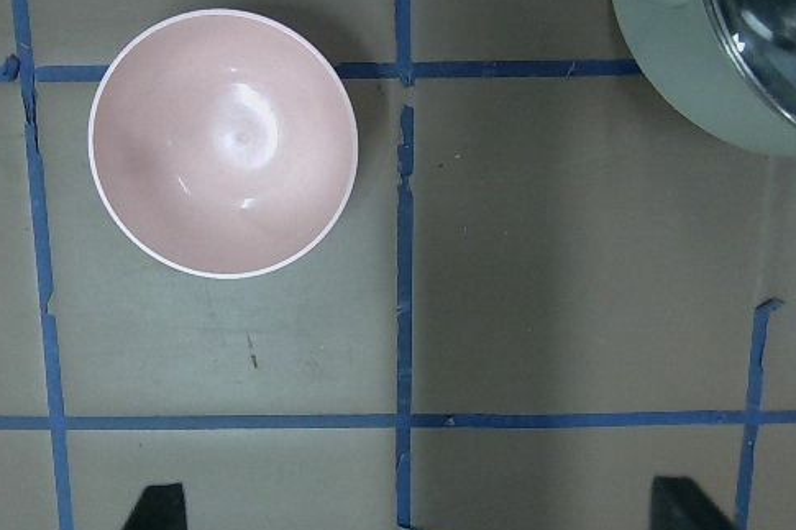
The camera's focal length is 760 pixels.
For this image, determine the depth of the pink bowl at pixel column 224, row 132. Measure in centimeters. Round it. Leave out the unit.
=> 48
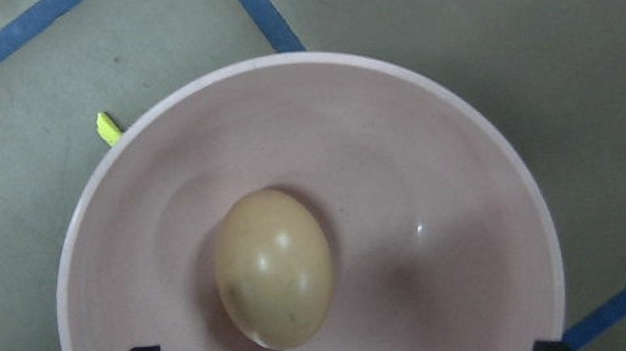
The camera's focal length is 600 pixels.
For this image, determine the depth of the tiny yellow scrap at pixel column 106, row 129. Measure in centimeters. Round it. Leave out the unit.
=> 24
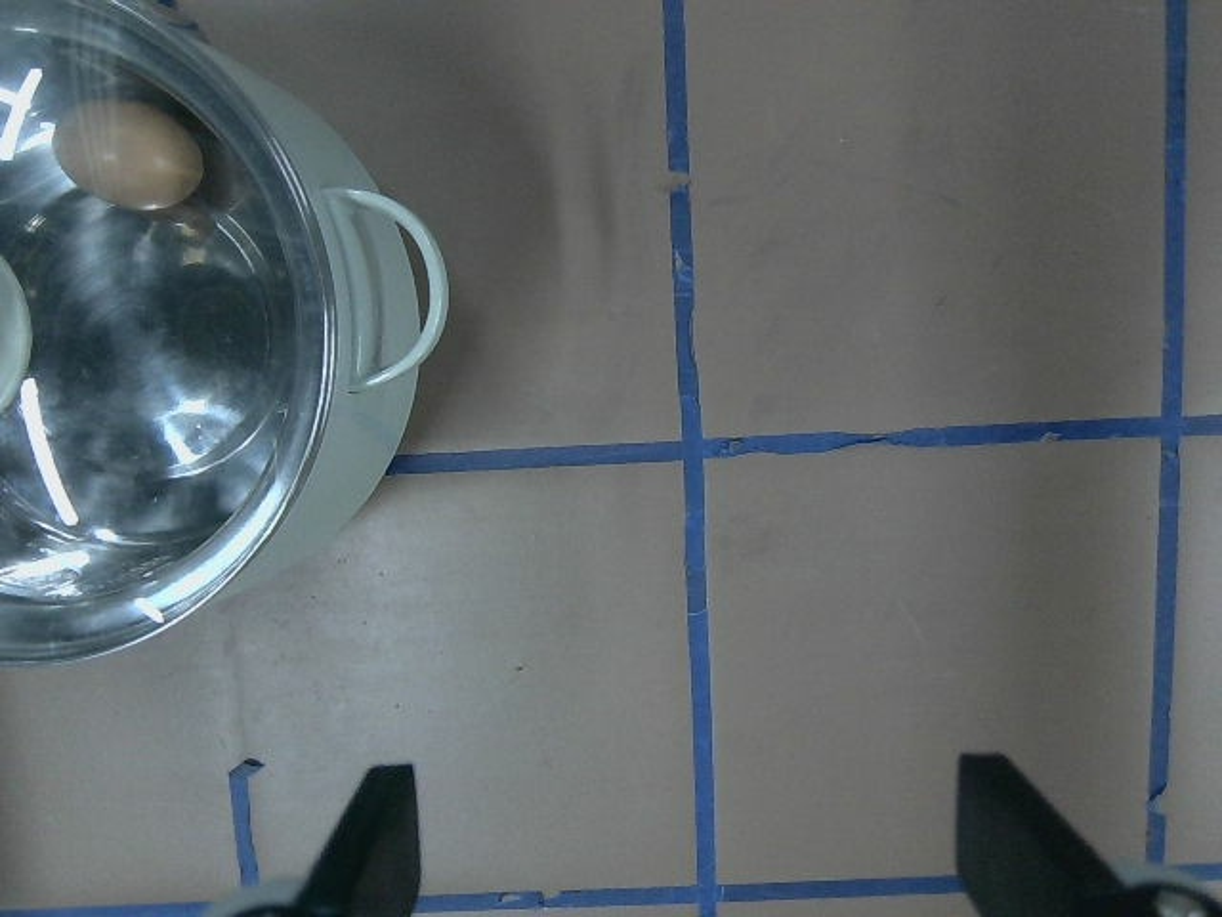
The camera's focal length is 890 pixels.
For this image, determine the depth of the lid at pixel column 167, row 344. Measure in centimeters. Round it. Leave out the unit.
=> 40
